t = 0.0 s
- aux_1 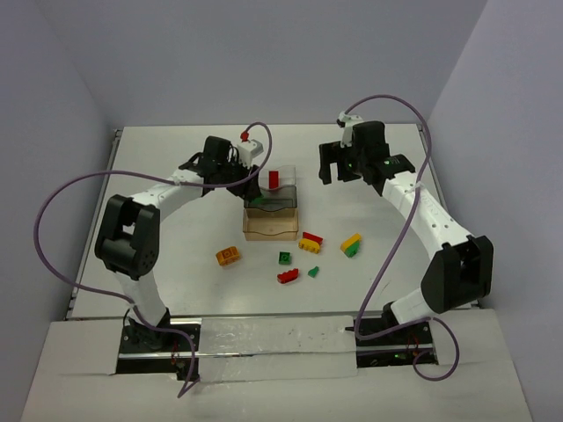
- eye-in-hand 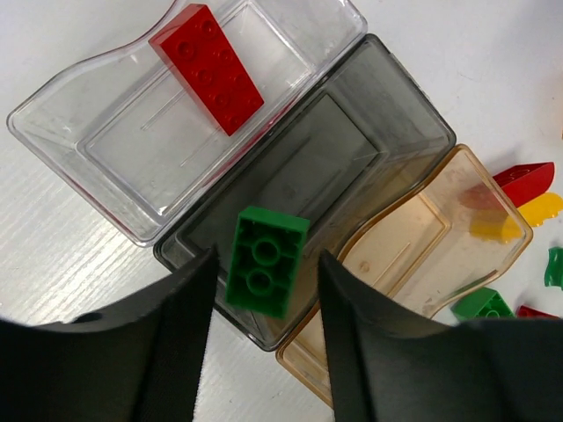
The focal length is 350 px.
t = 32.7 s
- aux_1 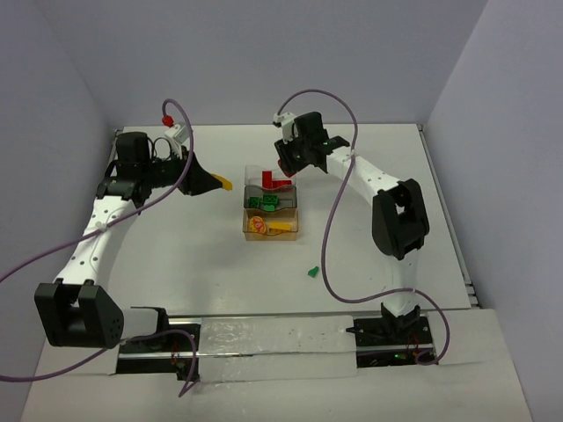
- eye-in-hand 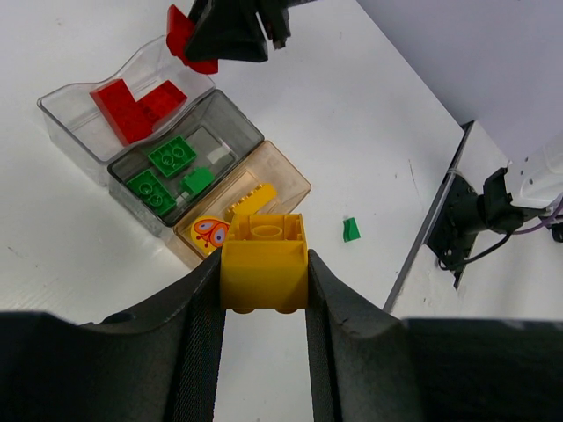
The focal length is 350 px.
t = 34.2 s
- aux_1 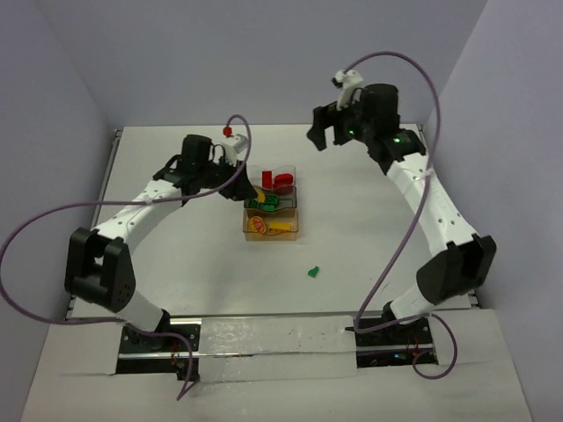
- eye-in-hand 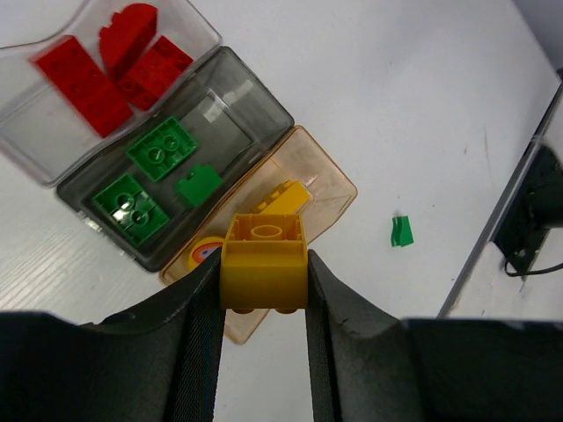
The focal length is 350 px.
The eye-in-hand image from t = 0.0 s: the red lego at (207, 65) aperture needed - 3 cm.
